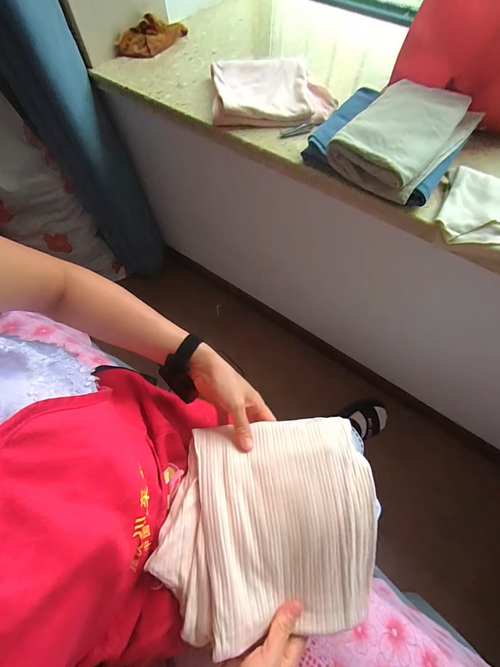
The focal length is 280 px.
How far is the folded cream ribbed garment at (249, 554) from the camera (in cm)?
34.5
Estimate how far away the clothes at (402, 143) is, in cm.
51.4
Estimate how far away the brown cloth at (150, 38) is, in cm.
73.8
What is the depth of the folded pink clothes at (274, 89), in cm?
61.3
